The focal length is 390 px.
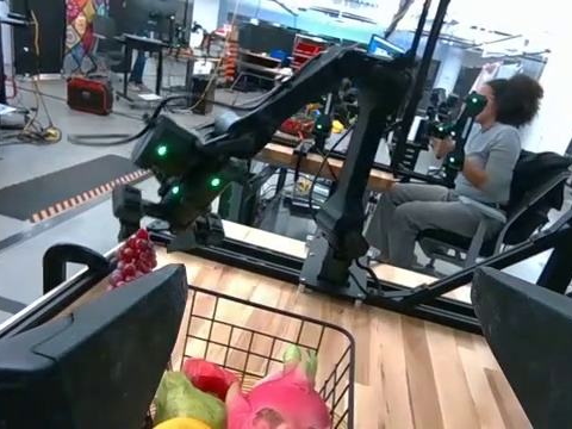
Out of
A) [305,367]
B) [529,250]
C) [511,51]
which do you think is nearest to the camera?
[305,367]

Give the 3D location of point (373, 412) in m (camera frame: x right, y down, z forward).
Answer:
(0.112, 0.254, 0.485)

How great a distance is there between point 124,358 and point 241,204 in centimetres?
207.1

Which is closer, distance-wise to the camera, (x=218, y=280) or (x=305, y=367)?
(x=305, y=367)

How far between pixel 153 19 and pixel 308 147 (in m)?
4.011

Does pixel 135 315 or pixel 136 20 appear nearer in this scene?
pixel 135 315

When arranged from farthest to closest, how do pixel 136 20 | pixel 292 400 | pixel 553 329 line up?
1. pixel 136 20
2. pixel 292 400
3. pixel 553 329

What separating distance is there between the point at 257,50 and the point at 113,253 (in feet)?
15.126

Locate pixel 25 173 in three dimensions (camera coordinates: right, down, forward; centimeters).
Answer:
(-186.0, -29.4, 281.5)

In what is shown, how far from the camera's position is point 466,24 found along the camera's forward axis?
3989 mm

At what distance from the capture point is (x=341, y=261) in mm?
702

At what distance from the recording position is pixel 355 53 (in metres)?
0.539

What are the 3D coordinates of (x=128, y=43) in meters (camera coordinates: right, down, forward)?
(-1.922, -2.087, 4.767)

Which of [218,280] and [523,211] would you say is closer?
[218,280]

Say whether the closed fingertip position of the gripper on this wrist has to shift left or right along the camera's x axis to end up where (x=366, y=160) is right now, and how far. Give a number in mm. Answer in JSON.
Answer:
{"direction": "right", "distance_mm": 115}

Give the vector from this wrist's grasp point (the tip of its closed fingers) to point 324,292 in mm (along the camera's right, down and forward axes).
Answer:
(56, 122, 590)

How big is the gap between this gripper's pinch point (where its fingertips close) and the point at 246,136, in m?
0.432

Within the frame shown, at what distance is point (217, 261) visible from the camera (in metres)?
0.736

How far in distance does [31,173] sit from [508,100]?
308.4 cm

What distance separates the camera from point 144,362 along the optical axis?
85 millimetres

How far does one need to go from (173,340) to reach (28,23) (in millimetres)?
4522

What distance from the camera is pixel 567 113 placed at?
4.038 meters

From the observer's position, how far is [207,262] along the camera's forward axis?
28.58 inches

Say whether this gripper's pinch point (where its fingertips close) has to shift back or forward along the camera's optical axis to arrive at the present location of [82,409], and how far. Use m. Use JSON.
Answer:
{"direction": "back", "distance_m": 0.044}

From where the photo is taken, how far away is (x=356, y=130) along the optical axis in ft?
1.989

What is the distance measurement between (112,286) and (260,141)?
32.0 centimetres

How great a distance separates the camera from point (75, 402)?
0.063 metres
